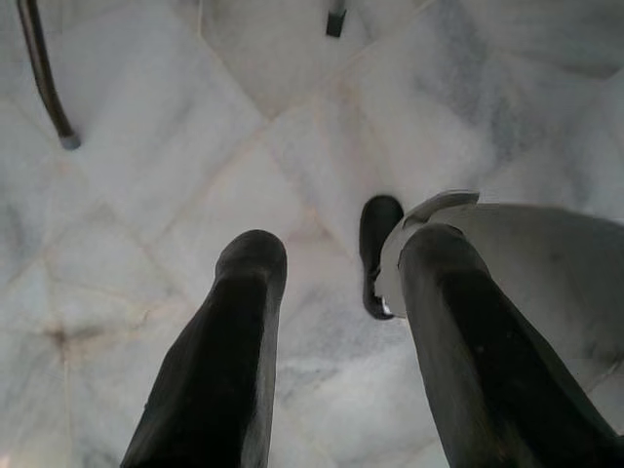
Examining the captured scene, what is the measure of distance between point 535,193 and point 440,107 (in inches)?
7.59

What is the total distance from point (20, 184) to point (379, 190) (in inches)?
21.88

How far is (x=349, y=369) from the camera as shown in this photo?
620 millimetres

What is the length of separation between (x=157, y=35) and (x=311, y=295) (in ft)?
1.475

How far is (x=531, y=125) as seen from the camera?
1.876 feet

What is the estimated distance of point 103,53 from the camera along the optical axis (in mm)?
573

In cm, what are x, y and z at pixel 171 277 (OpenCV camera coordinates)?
(-22.6, 6.3, 61.5)

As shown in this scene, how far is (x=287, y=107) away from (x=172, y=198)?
22.3 centimetres

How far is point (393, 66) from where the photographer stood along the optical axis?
22.27 inches

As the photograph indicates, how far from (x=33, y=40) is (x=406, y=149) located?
1.643ft

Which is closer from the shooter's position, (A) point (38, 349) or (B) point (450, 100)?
(B) point (450, 100)

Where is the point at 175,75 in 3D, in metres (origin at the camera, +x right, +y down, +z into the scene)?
(-0.207, -0.239, 0.575)

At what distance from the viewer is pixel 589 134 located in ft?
1.874

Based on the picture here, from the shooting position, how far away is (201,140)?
0.587 metres

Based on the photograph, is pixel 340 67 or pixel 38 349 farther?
pixel 38 349

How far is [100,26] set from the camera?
0.568 meters

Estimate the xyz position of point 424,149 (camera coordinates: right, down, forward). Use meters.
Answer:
(0.163, -0.130, 0.580)

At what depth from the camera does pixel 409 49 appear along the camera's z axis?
0.562 m

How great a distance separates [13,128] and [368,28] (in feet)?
1.816

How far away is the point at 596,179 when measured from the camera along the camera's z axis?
1.900 feet
